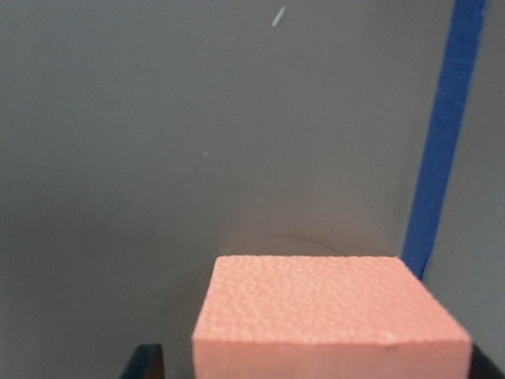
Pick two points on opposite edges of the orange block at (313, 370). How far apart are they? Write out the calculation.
True size ≈ 5.8 cm
Opposite edges: (195, 370), (467, 370)
Size in pixels = 467 - 195 = 272 px
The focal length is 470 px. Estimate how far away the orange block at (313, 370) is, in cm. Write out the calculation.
Distance = focal length × true size / size in pixels = 470 × 5.8 / 272 = 10.0 cm
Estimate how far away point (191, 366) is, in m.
0.130
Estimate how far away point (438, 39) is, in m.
0.140
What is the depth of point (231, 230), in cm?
15.4
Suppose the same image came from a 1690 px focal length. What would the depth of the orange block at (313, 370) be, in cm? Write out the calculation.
Distance = focal length × true size / size in pixels = 1690 × 5.8 / 272 = 36.0 cm
